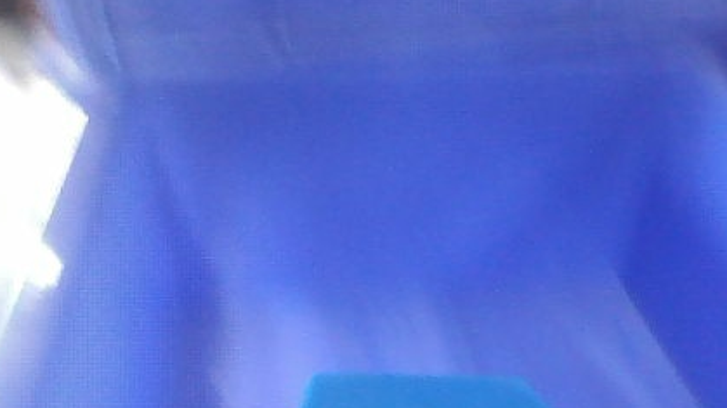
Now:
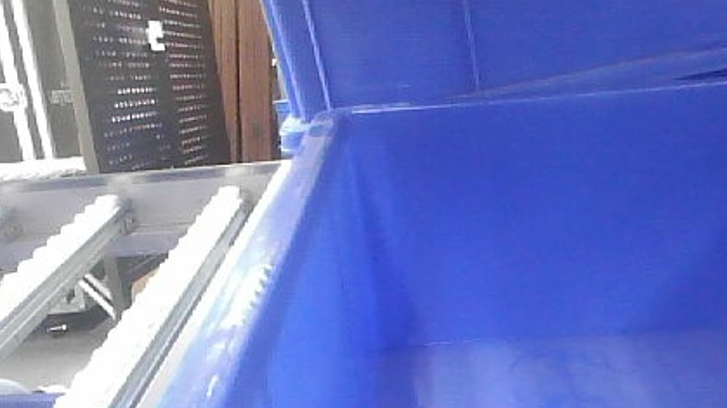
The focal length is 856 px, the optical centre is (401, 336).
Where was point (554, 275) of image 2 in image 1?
[363, 244]
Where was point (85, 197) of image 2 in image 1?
out of view
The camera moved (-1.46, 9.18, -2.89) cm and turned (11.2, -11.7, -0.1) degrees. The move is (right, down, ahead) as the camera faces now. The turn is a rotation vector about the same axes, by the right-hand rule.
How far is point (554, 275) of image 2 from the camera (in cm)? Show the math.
Match in image 1: (363, 244)
Lens distortion: small
Without the rotation = (363, 244) rotated by (-11.2, 11.7, 0.1) degrees = (539, 412)
Shift in y = 412 - 275 = 137 px
Pixels from centre = 412 - 336 = 76 px
Depth = (focal length · move down - pixels from centre · move ahead) / shift = (856 · 9.18 - 76 · (-2.89)) / 137 = (7858.08 - (-219.64)) / 137 = 8077.72 / 137 = 59.0 cm
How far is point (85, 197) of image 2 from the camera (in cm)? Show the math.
Match in image 1: out of view, so can't triangulate
Depth by eye ≈ 104.5 cm
